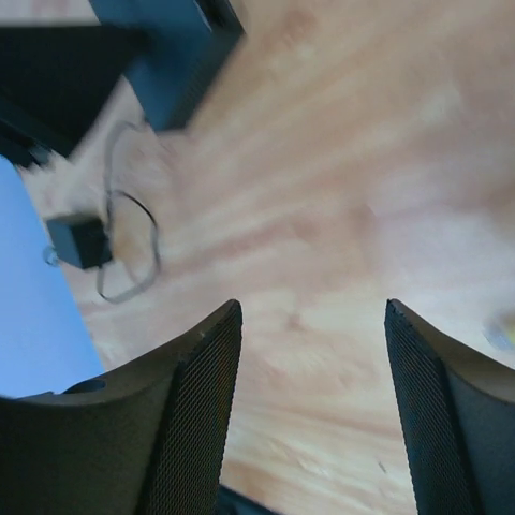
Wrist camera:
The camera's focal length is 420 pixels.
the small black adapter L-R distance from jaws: Left: 277 mm
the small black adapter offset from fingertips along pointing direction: 247 mm
